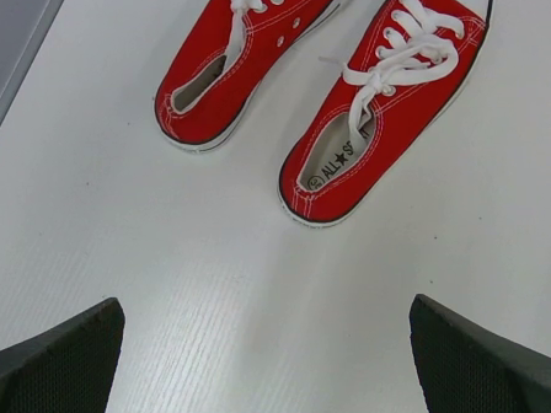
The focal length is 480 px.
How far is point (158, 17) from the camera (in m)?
0.400
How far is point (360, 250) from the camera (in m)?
0.375
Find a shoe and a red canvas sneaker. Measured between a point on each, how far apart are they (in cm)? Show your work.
Shoe: at (256, 14), depth ≈ 33.3 cm
Red canvas sneaker: at (412, 60), depth ≈ 33.9 cm
Offset in the image plane ≈ 11.4 cm
Depth offset = 33.9 - 33.3 = 0.6 cm
Total distance = √(offset in the image plane² + depth offset²) = √(11.4² + 0.6²) = 11.4 cm
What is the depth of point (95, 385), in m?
0.126
